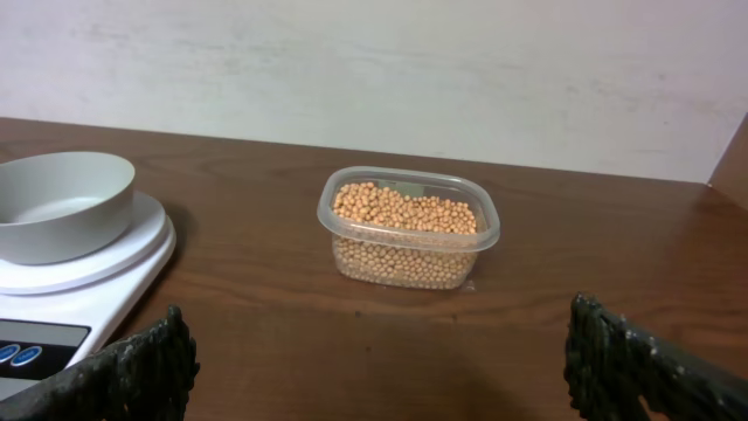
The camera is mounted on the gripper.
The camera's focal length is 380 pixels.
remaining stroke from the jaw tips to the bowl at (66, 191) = 0.244m.
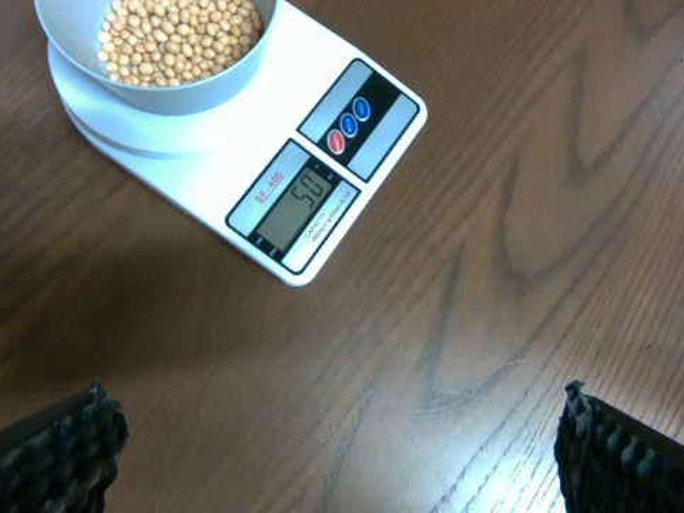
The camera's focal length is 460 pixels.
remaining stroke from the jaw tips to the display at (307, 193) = 0.200m.
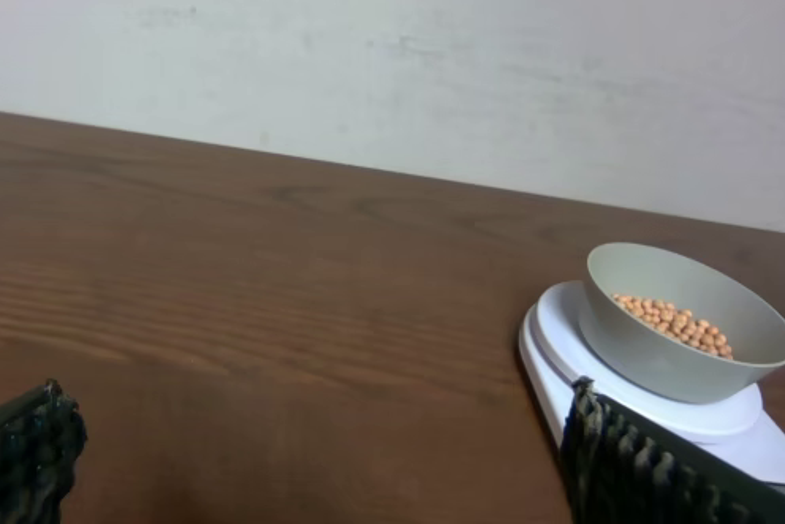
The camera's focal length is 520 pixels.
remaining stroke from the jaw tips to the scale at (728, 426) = 0.149m.
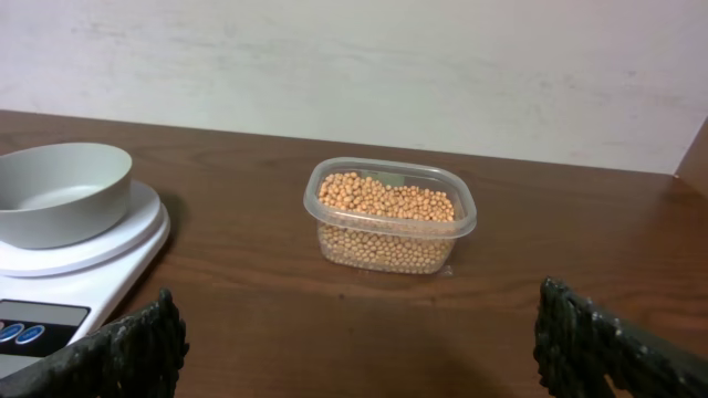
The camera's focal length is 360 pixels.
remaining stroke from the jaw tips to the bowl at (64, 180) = 0.246m.
